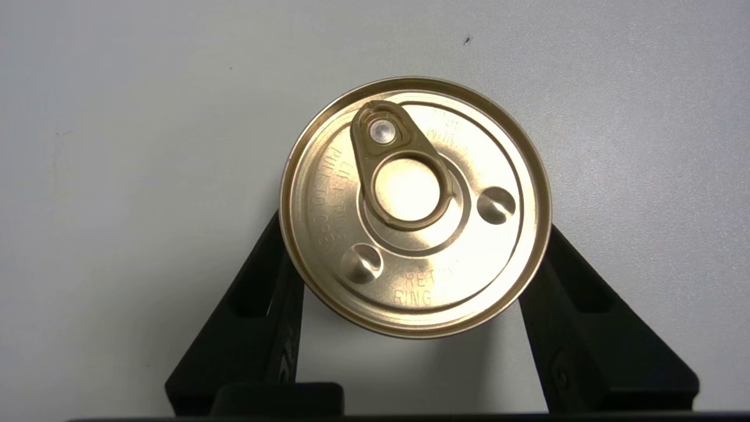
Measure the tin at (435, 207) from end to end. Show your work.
Actual span ≈ 6.8 cm
Endpoints: (279, 207), (551, 207)
Span in pixels = 551 − 279 = 272 px
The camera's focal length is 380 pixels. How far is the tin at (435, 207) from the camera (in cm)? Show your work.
Depth = focal length × actual span ÷ span in pixels = 380 × 6.8 ÷ 272 = 9.5 cm
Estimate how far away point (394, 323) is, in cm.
8.8
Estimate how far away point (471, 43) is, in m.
0.136
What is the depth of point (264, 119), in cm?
14.1
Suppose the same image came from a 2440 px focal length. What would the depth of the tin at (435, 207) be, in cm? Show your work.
Depth = focal length × actual span ÷ span in pixels = 2440 × 6.8 ÷ 272 = 61.0 cm
